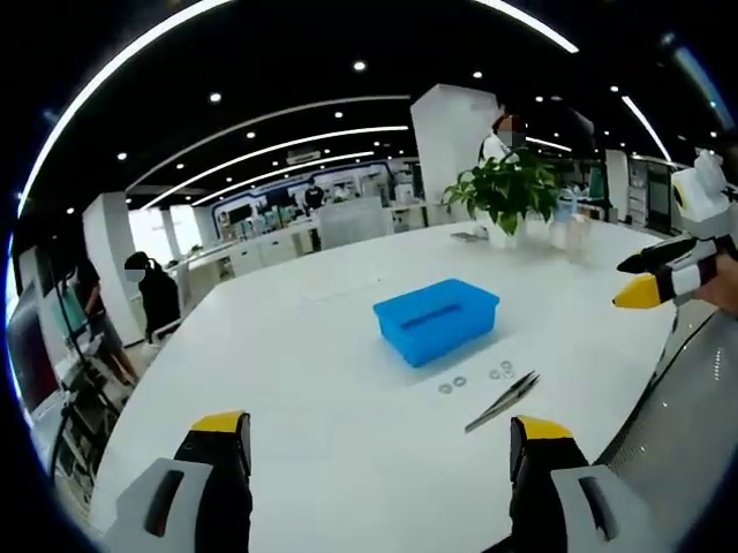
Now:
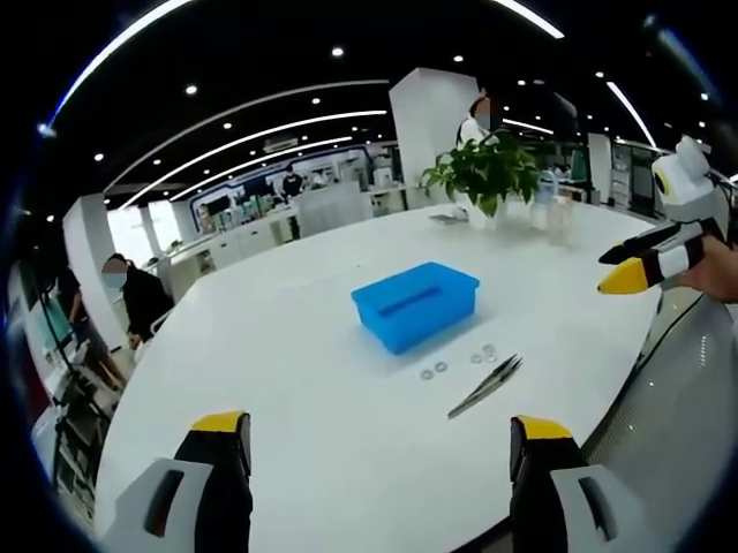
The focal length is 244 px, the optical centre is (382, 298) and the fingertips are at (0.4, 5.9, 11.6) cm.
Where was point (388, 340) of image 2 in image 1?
[407, 353]
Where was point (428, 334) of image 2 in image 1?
[447, 349]
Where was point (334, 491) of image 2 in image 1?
[344, 498]
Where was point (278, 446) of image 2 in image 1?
[287, 449]
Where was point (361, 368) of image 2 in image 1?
[379, 379]
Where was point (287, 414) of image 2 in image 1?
[299, 419]
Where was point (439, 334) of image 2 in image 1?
[458, 349]
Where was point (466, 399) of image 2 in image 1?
[483, 413]
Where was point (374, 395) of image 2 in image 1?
[391, 407]
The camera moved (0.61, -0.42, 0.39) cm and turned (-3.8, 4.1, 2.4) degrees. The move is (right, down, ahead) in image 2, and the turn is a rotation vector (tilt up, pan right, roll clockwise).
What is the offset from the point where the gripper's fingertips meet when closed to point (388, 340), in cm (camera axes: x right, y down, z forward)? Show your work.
Match in image 1: (407, 353)
Lens distortion: small
Corrected for the turn = (407, 353) rotated by (3.8, -4.1, -2.4) degrees = (391, 335)
Disparity in y = 335 − 340 = -5 px, too small to triangulate
Depth ≈ 31.4 cm
Right of the camera = (x − centre x) × depth ÷ focal length = (388 − 382) × 31.4 ÷ 244 = 0.8 cm
Down from the camera = (y − centre y) × depth ÷ focal length = (340 − 298) × 31.4 ÷ 244 = 5.4 cm
From the fingertips = (right, down, depth) − fingertips = (0.8, 5.4, 31.4) − (0.4, 5.9, 11.6) = (0.4, -0.5, 19.8) cm
Between the fingers? no
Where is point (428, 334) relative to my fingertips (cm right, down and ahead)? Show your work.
Match in image 1: (447, 349)
Lens distortion: small
Corrected for the turn = (447, 349) rotated by (3.8, -4.1, -2.4) degrees = (430, 329)
Disparity in y = 329 − 334 = -5 px, too small to triangulate
Depth ≈ 33.6 cm
Right of the camera = (x − centre x) × depth ÷ focal length = (428 − 382) × 33.6 ÷ 244 = 6.3 cm
Down from the camera = (y − centre y) × depth ÷ focal length = (334 − 298) × 33.6 ÷ 244 = 5.0 cm
From the fingertips = (right, down, depth) − fingertips = (6.3, 5.0, 33.6) − (0.4, 5.9, 11.6) = (5.9, -0.9, 22.0) cm
Between the fingers? no
